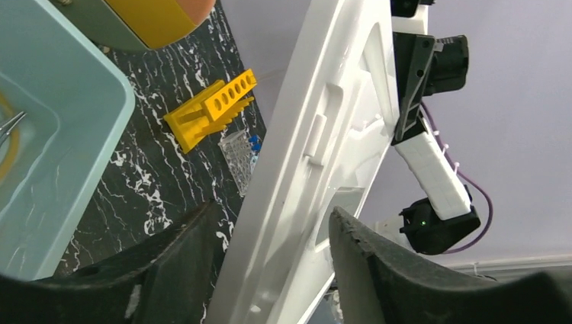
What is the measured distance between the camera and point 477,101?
0.81m

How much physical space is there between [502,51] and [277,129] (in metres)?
0.85

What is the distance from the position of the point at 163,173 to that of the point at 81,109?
0.22 metres

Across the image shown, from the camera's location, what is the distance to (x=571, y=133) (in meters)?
0.78

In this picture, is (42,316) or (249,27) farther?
(249,27)

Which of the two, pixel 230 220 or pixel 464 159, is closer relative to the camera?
pixel 230 220

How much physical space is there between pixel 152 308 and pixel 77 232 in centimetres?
41.2

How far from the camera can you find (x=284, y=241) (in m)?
0.13

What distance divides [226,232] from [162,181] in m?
0.19

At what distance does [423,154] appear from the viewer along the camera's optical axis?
0.53 metres

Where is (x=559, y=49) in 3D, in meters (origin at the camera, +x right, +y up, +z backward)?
(0.601, 0.247, -0.738)

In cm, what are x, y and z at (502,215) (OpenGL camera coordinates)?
(57.3, -14.2, -88.6)

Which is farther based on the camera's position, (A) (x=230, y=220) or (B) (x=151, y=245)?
(A) (x=230, y=220)

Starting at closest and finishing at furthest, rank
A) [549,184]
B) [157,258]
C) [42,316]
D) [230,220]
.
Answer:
[42,316] → [157,258] → [230,220] → [549,184]

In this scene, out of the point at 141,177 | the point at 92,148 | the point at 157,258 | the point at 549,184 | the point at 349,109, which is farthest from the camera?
the point at 549,184

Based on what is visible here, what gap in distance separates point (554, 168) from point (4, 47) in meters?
1.06

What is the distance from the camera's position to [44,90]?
338 mm

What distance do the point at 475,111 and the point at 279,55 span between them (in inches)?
20.65

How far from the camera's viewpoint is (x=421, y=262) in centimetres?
7.8

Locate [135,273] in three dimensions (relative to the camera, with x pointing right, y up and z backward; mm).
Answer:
(-30, -22, -64)

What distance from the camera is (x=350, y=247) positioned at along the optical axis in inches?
3.48

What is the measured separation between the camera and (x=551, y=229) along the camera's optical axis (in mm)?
864

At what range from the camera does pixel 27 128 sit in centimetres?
35.7
